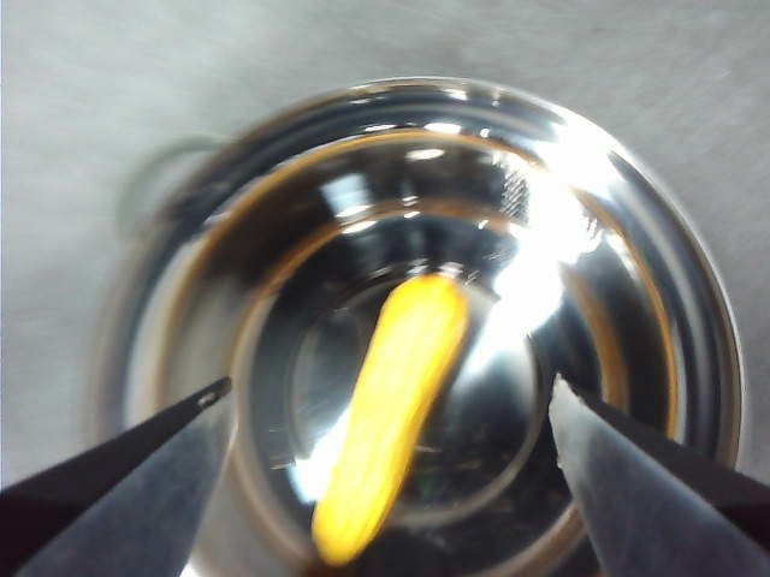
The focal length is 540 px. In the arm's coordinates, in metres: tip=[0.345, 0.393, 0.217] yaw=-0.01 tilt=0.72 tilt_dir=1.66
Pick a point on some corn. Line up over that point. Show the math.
Corn: at (415, 343)
Going straight down, the gripper lands at: (413, 431)
Offset right in the picture ~ 0.002 m
Offset up in the picture ~ 0.038 m
Picture right, in the arm's axes = (cos(yaw), sin(yaw)) = (cos(-0.01), sin(-0.01)) = (1.000, -0.010)
Picture up, in the arm's axes = (-sin(yaw), cos(yaw)) = (0.010, 1.000)
Move = offset right * picture right + offset up * picture up = 0.002 * (1.000, -0.010) + 0.038 * (0.010, 1.000) = (0.002, 0.038) m
New position = tip + move = (0.345, 0.393) + (0.002, 0.038) = (0.347, 0.431) m
Length of the move = sqrt(0.002**2 + 0.038**2) = 0.038 m
Already lined up (within 0.02 m)? 0.038 >= 0.02, so no
